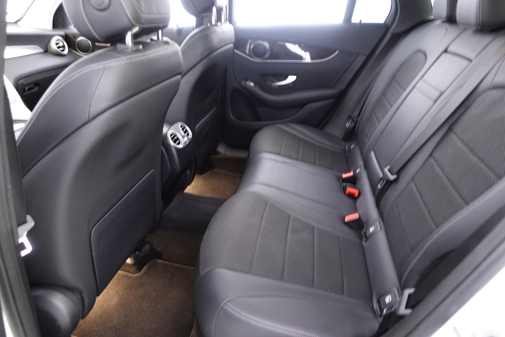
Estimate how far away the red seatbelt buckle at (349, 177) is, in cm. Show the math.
Edge pixels: (340, 178), (356, 178)
True span ≈ 6.2 cm
Apparent span = 356 − 340 = 16 px
Focal length ≈ 340 px
Depth = focal length × true span / apparent span = 340 × 6.2 / 16 = 131.8 cm
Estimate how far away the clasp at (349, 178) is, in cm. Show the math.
Edge pixels: (340, 178), (356, 178)
True span ≈ 6.2 cm
Apparent span = 356 − 340 = 16 px
Depth = focal length × true span / apparent span = 340 × 6.2 / 16 = 131.8 cm
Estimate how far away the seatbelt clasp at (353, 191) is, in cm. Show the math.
Edge pixels: (345, 189), (359, 193)
True span ≈ 5.4 cm
Apparent span = √((359 − 345)² + (193 − 189)²) = 15 px
Depth = focal length × true span / apparent span = 340 × 5.4 / 15 = 122.4 cm
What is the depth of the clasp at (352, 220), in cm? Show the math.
Edge pixels: (344, 222), (363, 222)
True span ≈ 6.2 cm
Apparent span = 363 − 344 = 19 px
Depth = focal length × true span / apparent span = 340 × 6.2 / 19 = 110.9 cm
